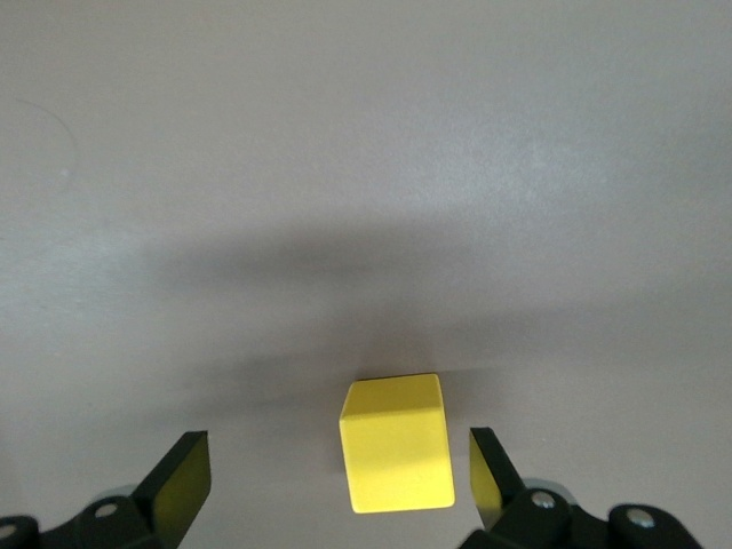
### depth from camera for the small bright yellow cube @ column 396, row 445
Around 206 millimetres

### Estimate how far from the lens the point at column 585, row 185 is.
Around 226 millimetres

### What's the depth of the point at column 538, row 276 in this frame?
Around 234 millimetres

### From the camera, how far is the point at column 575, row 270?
Around 232 millimetres

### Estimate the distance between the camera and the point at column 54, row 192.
Around 253 millimetres

